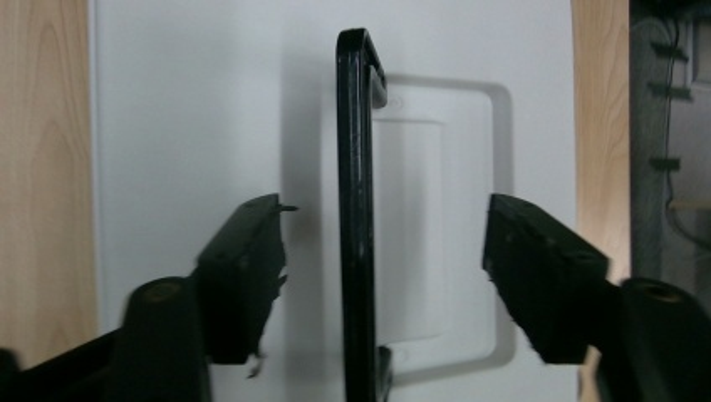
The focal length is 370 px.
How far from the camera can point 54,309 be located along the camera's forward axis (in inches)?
8.75

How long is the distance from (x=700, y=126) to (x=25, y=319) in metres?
1.814

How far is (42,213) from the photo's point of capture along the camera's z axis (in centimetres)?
22.0

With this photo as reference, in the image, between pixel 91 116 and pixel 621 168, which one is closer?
pixel 91 116

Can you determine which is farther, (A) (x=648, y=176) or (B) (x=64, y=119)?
(A) (x=648, y=176)

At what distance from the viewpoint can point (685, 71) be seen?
4.144ft

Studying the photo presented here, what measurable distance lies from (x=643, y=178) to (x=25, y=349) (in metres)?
1.549

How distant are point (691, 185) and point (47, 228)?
1740mm

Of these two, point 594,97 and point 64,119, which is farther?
point 594,97

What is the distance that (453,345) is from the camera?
0.146 meters

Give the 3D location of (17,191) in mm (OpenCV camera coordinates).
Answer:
(-202, -5, 217)

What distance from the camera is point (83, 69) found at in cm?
22.6

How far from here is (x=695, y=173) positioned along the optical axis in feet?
4.214

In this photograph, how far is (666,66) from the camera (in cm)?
124.1

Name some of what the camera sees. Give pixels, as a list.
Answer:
- black handle [356,208]
- lid [185,126]

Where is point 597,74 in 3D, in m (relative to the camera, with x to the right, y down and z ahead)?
(0.230, -0.119, 0.342)

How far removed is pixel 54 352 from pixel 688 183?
1.729 m

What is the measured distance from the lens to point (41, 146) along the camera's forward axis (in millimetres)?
220
